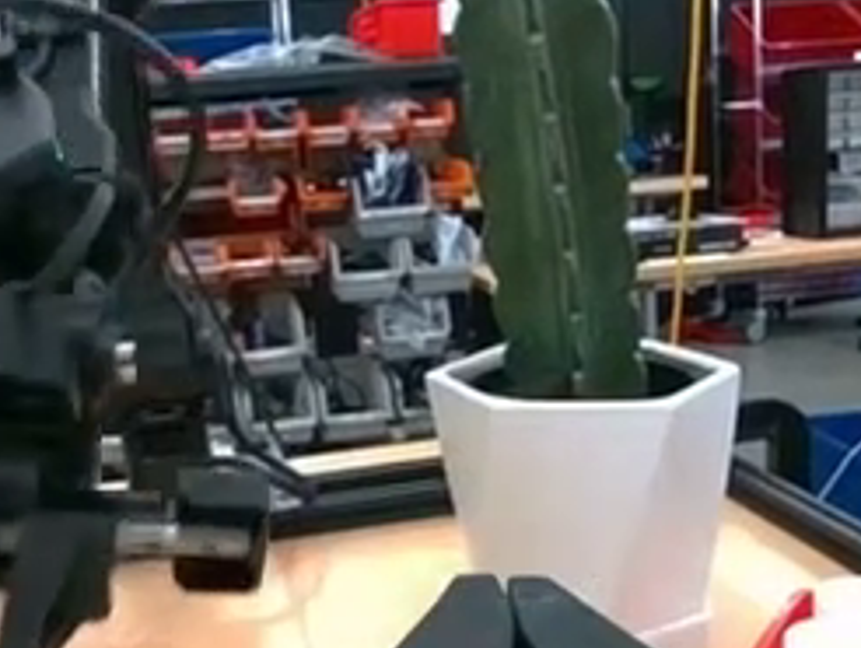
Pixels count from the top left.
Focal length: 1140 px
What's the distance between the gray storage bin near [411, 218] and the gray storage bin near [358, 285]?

roughly 7.3 inches

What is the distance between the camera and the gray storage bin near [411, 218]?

roughly 92.7 inches

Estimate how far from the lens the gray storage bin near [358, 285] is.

roughly 95.7 inches

